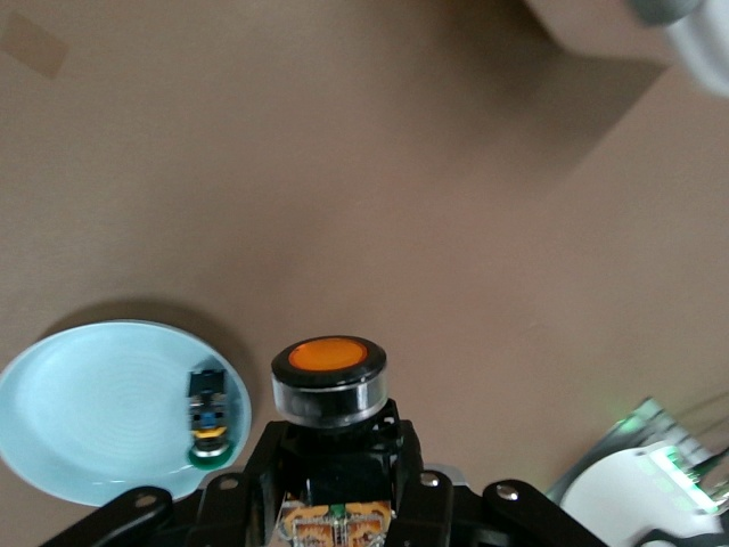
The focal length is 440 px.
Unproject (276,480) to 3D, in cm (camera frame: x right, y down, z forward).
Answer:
(-2.9, 6.3, 13.7)

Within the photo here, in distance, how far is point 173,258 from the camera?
1.055 ft

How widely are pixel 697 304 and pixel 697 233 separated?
0.088 m

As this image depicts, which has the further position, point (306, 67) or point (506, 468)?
point (506, 468)

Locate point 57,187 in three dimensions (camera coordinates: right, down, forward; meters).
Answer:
(-0.203, -0.060, 0.286)

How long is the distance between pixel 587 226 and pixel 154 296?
367mm

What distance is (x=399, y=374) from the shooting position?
0.412 m

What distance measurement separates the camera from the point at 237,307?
0.348m

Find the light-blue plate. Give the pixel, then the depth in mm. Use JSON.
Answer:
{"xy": [90, 410], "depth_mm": 355}

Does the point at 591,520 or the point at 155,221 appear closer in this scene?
the point at 155,221

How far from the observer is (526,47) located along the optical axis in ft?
1.045

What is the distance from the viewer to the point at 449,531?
0.093 meters

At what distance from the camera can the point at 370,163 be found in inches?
12.87

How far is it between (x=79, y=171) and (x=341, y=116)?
177 mm

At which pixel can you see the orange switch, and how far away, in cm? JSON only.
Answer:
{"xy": [330, 361], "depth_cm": 14.3}

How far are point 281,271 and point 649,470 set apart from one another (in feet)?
1.666

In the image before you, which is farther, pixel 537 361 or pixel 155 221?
pixel 537 361

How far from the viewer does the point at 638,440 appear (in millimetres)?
539

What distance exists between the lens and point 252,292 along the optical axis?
0.346 metres
